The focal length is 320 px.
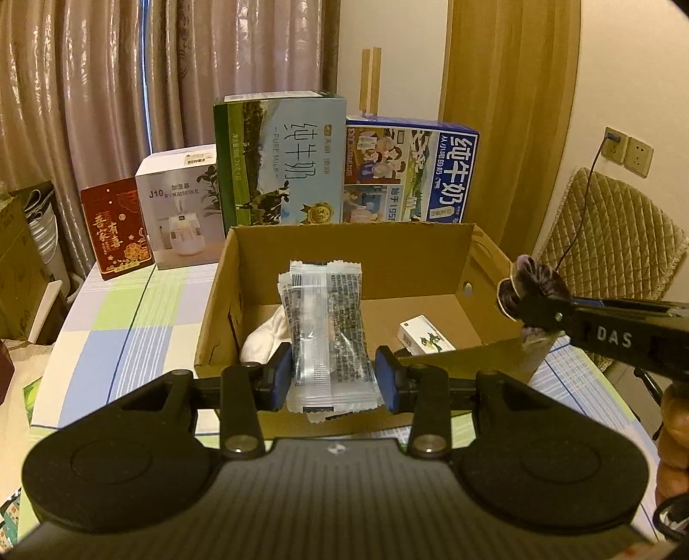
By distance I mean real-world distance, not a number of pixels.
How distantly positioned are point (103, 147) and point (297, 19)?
1017mm

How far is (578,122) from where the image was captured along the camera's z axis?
2.271 feet

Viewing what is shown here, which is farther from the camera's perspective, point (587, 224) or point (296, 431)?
point (587, 224)

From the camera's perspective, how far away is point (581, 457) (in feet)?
0.142

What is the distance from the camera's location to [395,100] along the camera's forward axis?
795 mm

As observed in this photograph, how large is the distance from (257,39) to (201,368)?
1.334 m

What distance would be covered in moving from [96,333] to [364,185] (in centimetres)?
52.5

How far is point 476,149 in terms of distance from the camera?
0.574m

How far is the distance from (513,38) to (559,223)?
54.7 centimetres

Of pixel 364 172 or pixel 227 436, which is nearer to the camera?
pixel 227 436

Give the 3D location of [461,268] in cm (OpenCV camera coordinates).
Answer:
(19.1, -0.9, 46.6)

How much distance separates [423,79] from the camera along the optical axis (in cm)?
65.0

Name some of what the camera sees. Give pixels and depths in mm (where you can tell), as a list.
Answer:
- quilted chair (612, 233): 621 mm
- wall socket (632, 149)
- red gift box (116, 228): 450 mm
- worktop (142, 310): 432 mm
- blue milk carton (414, 172): 583 mm
- green-and-blue milk carton (280, 160): 471 mm

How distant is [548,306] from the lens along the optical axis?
16.4 cm

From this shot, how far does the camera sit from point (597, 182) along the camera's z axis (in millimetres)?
642

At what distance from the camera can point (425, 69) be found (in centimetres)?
62.8

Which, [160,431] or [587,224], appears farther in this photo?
[587,224]

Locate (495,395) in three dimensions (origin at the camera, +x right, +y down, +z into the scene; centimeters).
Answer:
(4.5, 3.4, 7.9)
